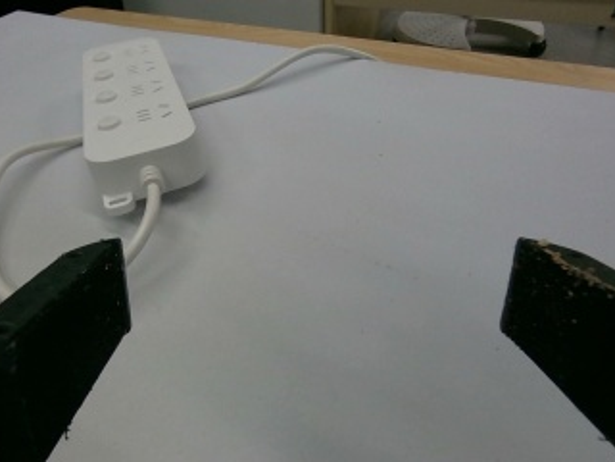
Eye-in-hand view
camera depth of the strip at (137, 108):
270 mm
Euclidean the spot at (112, 260)–the strip at (137, 108):
217 mm
the spot at (93, 151) depth value:
235 mm
range offset the spot at (250, 76) behind the spot at (187, 164):
130 mm
